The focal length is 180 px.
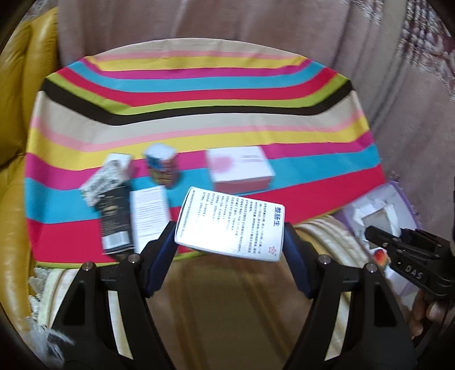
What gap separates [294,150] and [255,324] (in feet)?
1.09

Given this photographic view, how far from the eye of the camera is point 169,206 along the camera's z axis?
0.765 ft

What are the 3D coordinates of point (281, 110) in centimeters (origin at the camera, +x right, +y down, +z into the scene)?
(16.3, -21.1, 48.5)

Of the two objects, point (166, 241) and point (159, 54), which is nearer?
point (166, 241)

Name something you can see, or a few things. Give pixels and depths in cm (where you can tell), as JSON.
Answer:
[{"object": "beige patterned cover", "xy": [255, 25]}, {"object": "white printed carton", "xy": [232, 226], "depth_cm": 10.4}, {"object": "long black box", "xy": [114, 218], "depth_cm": 16.6}, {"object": "striped cloth", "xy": [199, 113], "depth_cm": 39.3}, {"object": "small colourful carton", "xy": [161, 166], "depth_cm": 21.5}]

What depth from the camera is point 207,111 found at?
40.3 centimetres

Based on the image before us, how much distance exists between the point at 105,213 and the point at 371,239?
0.32m

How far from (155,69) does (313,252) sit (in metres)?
0.60

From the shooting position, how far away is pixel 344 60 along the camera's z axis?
1.548 ft

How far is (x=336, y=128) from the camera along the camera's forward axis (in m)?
0.46

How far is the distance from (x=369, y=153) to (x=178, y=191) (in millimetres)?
529

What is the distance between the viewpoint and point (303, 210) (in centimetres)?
26.4

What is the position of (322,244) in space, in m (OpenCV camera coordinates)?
(0.117, 0.081, 0.185)

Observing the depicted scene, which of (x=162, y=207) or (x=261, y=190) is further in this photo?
(x=261, y=190)

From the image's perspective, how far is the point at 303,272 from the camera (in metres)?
0.07

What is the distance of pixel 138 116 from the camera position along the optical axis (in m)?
0.36

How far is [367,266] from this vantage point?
62mm

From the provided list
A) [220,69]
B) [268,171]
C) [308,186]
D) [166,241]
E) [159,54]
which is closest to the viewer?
[166,241]
